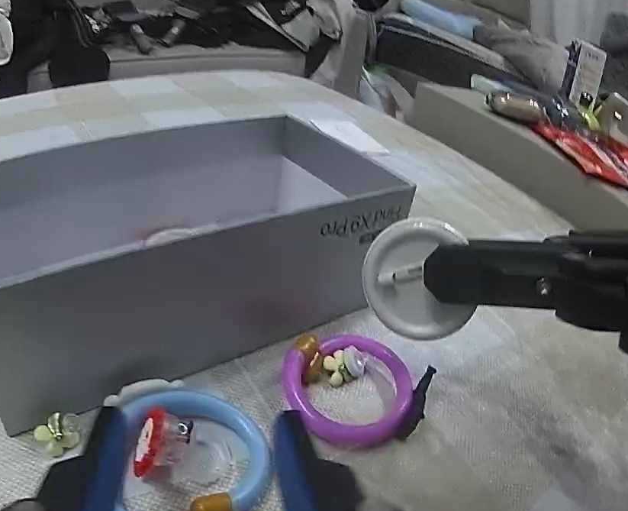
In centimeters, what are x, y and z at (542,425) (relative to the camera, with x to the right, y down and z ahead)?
(10.9, 7.1, 18.7)

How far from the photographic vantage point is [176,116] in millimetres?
429

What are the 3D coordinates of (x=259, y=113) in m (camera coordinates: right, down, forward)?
(-0.050, -0.146, 0.467)

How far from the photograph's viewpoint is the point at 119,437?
94mm

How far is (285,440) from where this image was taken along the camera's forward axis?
0.105 meters

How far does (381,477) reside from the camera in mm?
151

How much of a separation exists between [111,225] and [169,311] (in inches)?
3.83

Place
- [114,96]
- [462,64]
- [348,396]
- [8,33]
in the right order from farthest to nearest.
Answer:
[462,64] → [8,33] → [114,96] → [348,396]

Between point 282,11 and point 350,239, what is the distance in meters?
1.415

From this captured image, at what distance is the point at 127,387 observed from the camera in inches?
5.63

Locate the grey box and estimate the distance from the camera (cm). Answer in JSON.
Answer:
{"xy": [166, 277], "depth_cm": 14.0}

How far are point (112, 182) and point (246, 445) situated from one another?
0.457 ft

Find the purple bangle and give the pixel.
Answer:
[347, 392]

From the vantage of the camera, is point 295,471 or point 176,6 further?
point 176,6

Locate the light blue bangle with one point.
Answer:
(193, 480)

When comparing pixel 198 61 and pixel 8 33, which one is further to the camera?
pixel 198 61

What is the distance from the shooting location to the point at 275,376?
182 mm

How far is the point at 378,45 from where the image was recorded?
2.146 metres

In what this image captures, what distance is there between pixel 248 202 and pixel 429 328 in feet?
0.488

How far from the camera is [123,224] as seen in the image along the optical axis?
0.225 m
